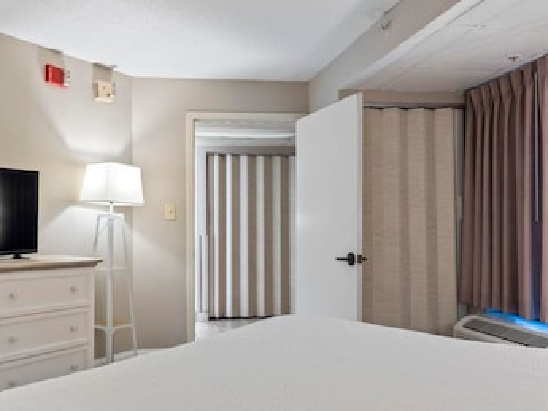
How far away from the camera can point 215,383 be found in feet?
3.56

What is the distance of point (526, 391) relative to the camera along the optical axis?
3.78ft

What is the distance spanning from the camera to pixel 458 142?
3819 mm

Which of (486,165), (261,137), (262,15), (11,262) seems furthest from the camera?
(261,137)

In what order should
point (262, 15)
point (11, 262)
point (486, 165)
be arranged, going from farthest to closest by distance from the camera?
point (486, 165)
point (262, 15)
point (11, 262)

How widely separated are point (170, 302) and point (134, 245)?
551 millimetres

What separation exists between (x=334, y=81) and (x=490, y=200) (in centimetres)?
138

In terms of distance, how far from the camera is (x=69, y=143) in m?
3.16

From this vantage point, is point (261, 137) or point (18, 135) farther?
point (261, 137)

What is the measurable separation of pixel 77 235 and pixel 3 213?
0.68 m

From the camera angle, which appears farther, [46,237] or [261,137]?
[261,137]

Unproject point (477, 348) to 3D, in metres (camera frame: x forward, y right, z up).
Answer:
(1.57, 0.63, -0.46)

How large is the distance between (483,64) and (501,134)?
0.53m

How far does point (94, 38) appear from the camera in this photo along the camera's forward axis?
292 cm

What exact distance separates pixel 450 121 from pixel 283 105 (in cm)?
127

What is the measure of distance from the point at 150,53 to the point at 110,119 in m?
0.62

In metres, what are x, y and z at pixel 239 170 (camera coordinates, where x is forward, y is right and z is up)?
(5.76, -0.46, 0.42)

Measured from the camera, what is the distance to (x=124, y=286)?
350cm

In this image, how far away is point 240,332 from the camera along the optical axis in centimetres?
164

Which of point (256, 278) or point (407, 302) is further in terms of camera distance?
point (256, 278)

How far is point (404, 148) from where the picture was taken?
3744 mm

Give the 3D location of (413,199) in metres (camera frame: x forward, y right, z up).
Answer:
(3.73, 1.01, 0.04)

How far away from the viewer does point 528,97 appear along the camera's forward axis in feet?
10.6
